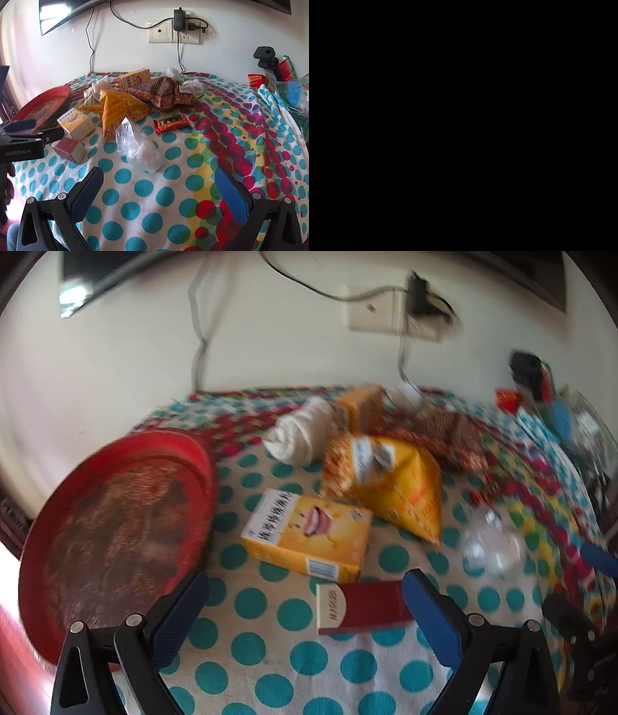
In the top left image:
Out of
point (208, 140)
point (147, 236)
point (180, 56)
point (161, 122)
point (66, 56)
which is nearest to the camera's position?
point (147, 236)

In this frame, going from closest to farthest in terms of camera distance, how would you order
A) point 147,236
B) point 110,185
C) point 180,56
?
1. point 147,236
2. point 110,185
3. point 180,56

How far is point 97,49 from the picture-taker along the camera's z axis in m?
0.45

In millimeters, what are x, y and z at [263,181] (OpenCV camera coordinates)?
(135, 69, 111)

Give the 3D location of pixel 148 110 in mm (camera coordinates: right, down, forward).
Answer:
(-12, -31, 267)

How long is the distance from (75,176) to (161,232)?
14.4 cm

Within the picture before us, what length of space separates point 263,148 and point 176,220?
0.543ft

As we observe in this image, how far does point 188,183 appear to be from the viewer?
14.8 centimetres

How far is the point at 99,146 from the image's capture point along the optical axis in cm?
19.7

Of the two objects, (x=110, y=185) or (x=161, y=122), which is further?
(x=161, y=122)

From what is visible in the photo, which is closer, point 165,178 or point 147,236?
point 147,236

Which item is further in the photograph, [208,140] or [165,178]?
[208,140]

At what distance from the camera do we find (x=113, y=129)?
210 millimetres

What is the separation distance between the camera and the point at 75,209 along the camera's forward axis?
0.06 meters

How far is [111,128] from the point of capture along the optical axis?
207 mm

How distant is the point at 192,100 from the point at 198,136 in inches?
3.75

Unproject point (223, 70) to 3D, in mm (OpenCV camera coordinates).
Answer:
(232, -188, 381)

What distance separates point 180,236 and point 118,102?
0.21 meters

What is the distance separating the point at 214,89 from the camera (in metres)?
0.34

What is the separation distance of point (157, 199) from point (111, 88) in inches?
10.74

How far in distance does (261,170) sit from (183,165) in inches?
4.42

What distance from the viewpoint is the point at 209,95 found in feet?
1.03

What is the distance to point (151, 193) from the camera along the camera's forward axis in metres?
0.14
